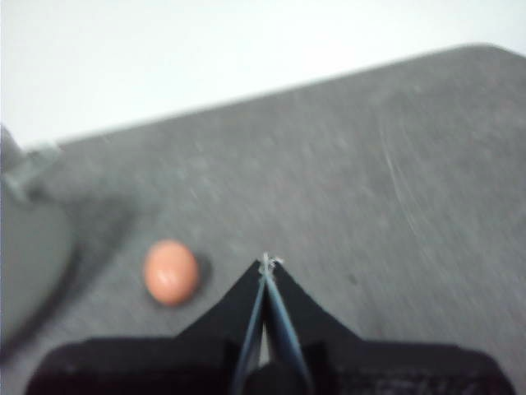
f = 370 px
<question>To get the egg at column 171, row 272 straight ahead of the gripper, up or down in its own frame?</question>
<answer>down</answer>
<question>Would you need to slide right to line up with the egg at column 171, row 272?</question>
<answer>no</answer>
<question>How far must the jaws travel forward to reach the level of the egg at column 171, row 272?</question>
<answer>about 145 millimeters</answer>
